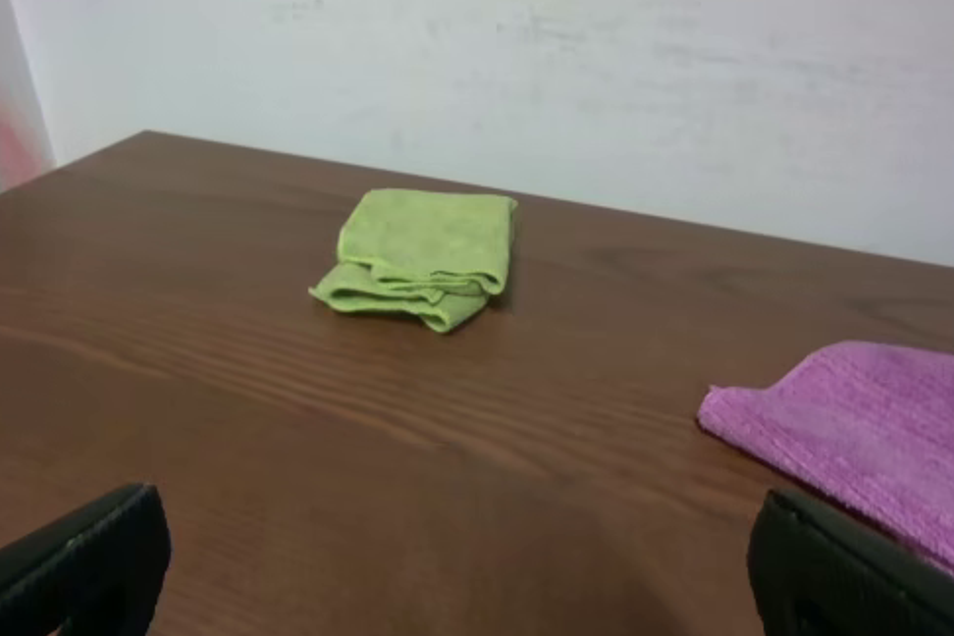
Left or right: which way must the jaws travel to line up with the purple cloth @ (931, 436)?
right
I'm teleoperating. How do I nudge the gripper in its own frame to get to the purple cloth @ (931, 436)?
27.2 cm to the right, then 16.0 cm down, then 21.8 cm forward
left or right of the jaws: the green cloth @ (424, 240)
left
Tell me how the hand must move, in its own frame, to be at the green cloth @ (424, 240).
2.1 cm to the left, then 9.3 cm down, then 35.0 cm forward
